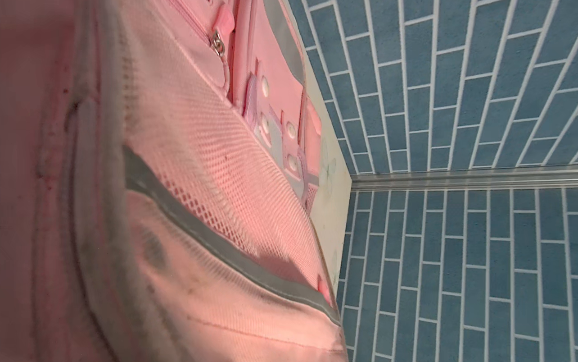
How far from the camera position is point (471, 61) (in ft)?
1.853

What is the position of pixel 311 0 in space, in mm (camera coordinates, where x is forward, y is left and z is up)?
(500, -24, 237)

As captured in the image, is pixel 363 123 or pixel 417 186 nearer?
pixel 363 123

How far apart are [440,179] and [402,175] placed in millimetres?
84

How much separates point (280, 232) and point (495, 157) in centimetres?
73.3

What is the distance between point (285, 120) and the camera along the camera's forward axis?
11.68 inches

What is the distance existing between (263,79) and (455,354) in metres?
0.706

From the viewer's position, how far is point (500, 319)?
26.98 inches

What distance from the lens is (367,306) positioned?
77.4 centimetres

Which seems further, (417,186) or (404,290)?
(417,186)

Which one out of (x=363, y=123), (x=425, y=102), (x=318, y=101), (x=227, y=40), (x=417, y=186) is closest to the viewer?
(x=227, y=40)

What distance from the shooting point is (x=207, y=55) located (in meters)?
0.180

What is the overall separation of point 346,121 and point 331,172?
0.118 m

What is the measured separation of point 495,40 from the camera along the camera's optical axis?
53.2 centimetres

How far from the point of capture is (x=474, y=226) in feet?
2.588

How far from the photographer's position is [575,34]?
1.691 ft

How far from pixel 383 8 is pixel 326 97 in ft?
0.608

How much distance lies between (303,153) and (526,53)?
40.5 centimetres

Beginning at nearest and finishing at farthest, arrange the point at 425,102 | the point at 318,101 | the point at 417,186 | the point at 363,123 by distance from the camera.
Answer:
the point at 318,101 < the point at 425,102 < the point at 363,123 < the point at 417,186

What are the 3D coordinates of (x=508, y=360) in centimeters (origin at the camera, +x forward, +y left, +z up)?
(64.7, -43.5, -34.2)

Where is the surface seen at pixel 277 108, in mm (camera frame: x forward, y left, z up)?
(278, 14, 56)

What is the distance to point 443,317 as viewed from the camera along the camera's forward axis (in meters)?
0.716

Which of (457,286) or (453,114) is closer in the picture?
(453,114)
